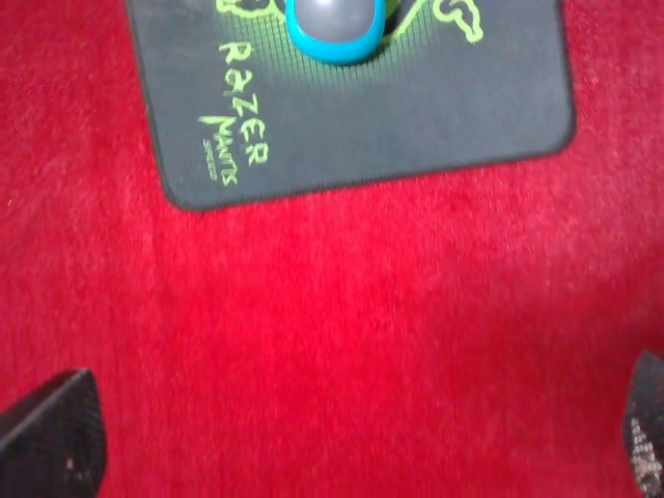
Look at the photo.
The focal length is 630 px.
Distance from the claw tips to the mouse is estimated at 26.0 centimeters.
